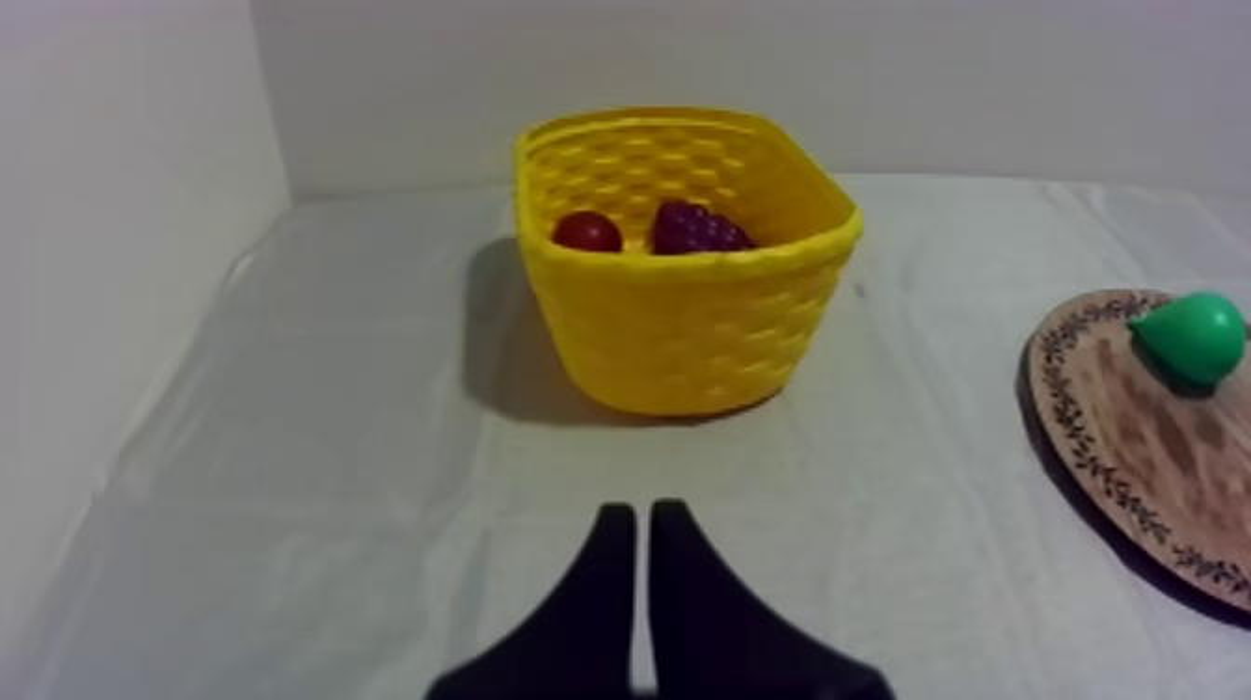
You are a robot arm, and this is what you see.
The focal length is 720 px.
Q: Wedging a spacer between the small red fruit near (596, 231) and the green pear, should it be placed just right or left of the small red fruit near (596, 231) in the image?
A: right
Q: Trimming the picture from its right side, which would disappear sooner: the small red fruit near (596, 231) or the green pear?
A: the green pear
